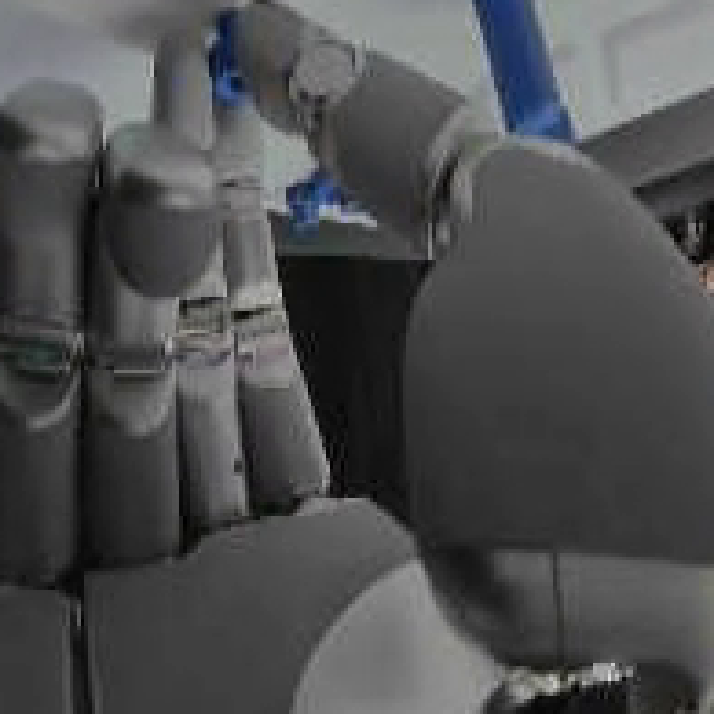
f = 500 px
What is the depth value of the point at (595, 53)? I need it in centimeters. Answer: Roughly 19.8 cm
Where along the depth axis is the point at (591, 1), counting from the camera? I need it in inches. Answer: Roughly 6.2 in
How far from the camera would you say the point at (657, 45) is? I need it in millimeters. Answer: Roughly 200 mm
